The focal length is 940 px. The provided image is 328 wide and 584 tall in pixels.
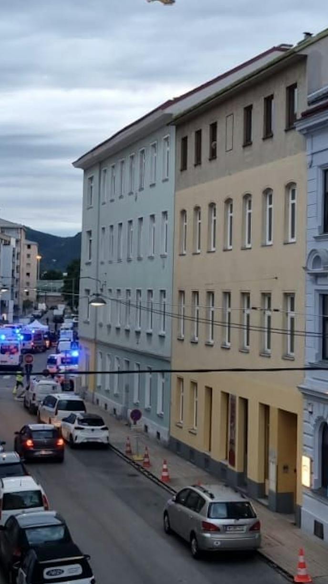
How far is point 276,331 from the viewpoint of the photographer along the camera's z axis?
2834cm

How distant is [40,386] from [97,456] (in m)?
13.2

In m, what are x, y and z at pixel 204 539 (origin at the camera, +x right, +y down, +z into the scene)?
(0.96, 5.85, 22.71)

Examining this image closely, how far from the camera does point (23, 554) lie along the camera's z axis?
1949 cm

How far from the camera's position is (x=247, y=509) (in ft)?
76.0

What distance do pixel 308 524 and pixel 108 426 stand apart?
816 inches

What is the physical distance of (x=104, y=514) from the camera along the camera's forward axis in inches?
1079

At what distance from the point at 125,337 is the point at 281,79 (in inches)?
880

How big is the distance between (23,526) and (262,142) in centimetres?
1502

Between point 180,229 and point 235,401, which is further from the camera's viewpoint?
point 180,229

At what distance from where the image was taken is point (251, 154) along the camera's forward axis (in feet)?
101

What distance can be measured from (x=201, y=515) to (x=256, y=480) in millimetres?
7277

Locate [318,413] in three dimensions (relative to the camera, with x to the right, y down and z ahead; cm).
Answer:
(411, 319, 2509)

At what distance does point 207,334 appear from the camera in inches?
1391

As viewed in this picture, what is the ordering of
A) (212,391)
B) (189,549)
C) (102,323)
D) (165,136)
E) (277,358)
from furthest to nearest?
(102,323)
(165,136)
(212,391)
(277,358)
(189,549)

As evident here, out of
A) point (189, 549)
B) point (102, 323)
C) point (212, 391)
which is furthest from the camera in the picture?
point (102, 323)

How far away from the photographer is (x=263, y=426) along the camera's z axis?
97.7 ft

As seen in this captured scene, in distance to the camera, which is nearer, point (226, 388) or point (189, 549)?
point (189, 549)

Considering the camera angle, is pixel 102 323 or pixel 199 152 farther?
pixel 102 323

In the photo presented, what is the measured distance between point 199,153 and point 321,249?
42.3ft

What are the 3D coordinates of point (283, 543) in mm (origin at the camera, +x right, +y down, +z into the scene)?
(3089, 6458, 24665)

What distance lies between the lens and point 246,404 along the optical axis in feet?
102

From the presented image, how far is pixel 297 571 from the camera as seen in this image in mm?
21597
